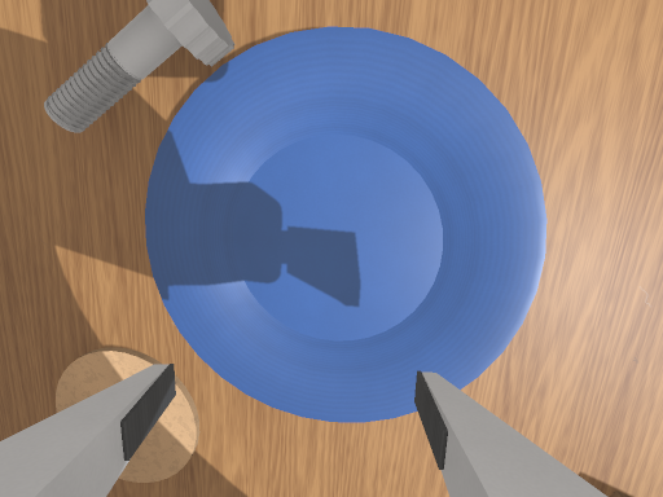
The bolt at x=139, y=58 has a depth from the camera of 13 centimetres.
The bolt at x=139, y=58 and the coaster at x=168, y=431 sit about 18 centimetres from each other.
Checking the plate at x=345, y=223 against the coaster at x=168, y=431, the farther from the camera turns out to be the coaster.
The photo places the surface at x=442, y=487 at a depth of 18 centimetres.
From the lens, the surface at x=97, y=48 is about 16 centimetres away.
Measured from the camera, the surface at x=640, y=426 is 16 centimetres away.
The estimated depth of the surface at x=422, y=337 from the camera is 16 centimetres.
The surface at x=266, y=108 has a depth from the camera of 14 centimetres.
